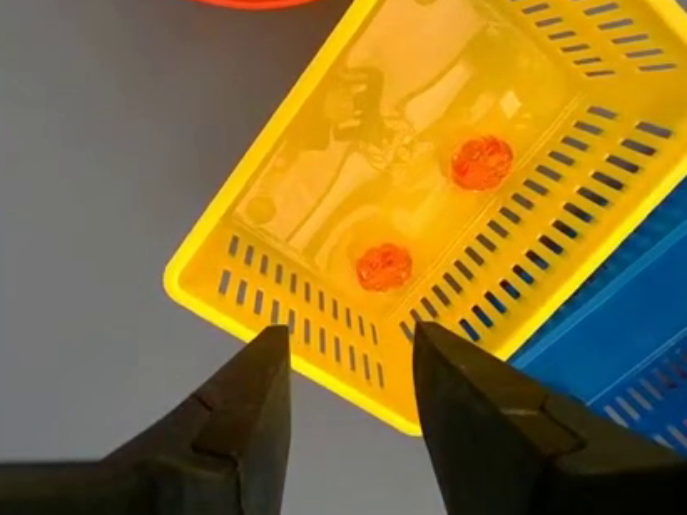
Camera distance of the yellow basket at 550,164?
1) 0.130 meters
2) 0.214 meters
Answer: 2
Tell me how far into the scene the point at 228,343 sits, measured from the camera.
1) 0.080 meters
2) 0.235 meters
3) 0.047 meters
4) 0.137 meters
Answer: 2
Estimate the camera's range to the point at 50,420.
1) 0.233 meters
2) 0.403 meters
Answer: 1
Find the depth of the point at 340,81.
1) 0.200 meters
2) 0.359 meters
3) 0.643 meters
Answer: 1
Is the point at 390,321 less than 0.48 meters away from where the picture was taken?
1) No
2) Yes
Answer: 2
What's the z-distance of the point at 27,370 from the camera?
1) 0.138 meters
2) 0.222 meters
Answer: 2
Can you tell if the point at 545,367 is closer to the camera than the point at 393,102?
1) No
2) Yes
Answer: 1
